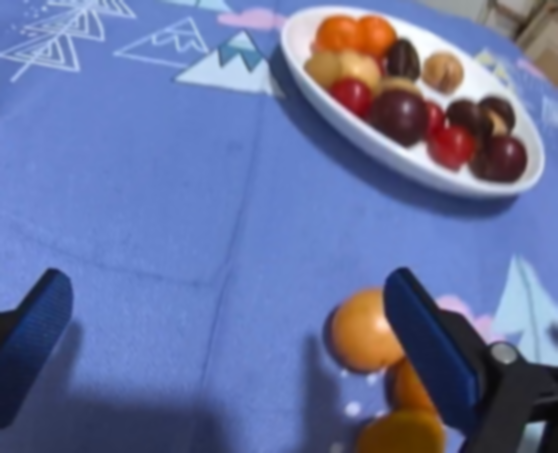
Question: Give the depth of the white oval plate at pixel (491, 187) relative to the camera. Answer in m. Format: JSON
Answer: {"answer_m": 0.218}

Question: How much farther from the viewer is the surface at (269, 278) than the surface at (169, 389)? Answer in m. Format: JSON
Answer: {"answer_m": 0.043}

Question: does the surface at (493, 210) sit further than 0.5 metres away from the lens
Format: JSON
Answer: {"answer": false}

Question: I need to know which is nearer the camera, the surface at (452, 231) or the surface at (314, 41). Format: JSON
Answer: {"answer": "surface at (452, 231)"}

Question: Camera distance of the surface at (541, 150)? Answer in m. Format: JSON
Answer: {"answer_m": 0.276}

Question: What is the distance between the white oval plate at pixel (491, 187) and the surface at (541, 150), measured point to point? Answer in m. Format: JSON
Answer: {"answer_m": 0.120}

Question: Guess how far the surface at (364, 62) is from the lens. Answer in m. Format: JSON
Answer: {"answer_m": 0.257}

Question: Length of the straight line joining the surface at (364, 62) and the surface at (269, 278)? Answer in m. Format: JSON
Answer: {"answer_m": 0.174}

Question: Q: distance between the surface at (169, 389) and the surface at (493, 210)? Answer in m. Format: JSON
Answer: {"answer_m": 0.254}

